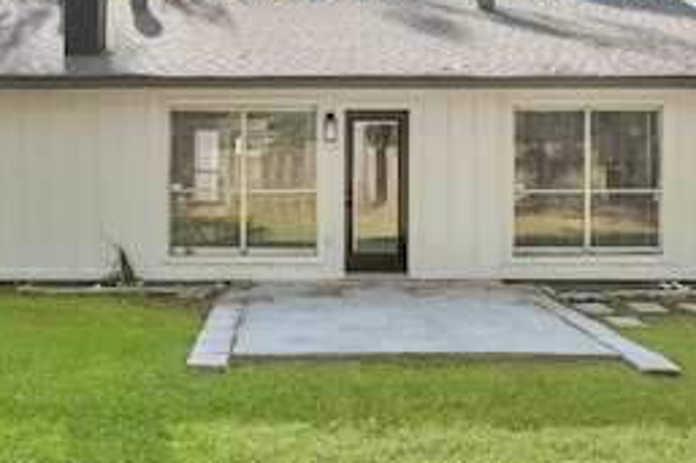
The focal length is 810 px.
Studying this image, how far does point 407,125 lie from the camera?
8461mm

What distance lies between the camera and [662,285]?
341 inches

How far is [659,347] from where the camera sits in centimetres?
598

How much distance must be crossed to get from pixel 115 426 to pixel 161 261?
4.43 m

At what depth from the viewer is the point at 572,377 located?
5.10m

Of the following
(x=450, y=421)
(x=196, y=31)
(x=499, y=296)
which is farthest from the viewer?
(x=196, y=31)

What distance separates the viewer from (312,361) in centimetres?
532

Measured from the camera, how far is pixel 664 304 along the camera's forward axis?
7776mm

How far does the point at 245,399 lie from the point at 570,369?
2.09 meters

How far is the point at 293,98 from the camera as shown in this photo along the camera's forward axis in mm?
8174

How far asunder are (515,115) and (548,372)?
12.6 ft

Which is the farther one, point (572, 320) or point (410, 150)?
point (410, 150)

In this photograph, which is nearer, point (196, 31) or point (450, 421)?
point (450, 421)

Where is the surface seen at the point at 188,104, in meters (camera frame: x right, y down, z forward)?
(-1.65, -1.30, 8.04)

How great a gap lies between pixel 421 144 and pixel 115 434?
17.2 ft

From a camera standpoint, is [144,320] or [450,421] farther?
[144,320]

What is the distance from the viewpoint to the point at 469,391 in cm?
472

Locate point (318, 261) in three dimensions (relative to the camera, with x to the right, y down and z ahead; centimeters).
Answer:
(-35, 28, 845)

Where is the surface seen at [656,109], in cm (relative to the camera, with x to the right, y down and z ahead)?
(302, -126, 857)

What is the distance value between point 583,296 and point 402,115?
2471mm

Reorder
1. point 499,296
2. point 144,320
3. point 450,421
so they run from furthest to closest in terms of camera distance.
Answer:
point 499,296 → point 144,320 → point 450,421

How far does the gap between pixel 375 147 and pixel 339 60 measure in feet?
3.46

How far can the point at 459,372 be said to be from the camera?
511cm
